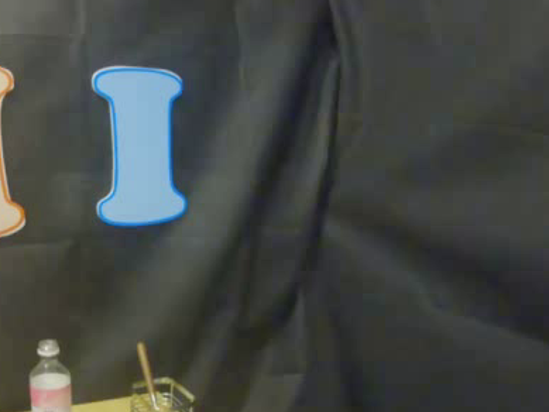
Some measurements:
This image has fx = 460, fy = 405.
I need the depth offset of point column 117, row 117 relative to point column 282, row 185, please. -8.1 inches
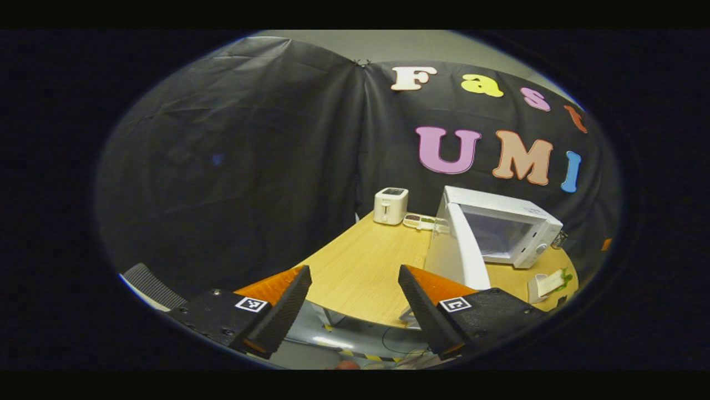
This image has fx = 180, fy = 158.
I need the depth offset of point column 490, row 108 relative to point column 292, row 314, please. 18.6 inches
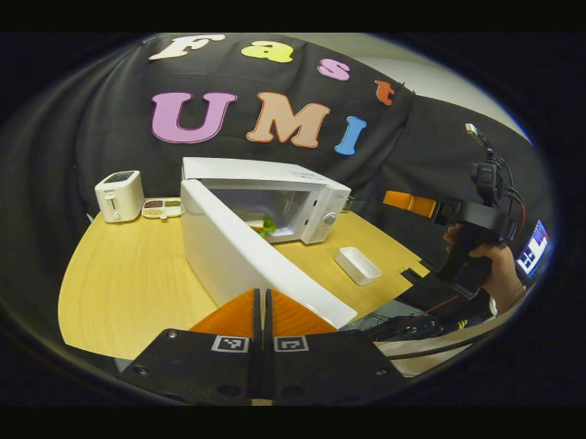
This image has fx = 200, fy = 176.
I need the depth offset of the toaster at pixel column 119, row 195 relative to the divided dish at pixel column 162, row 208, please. -6.5 inches
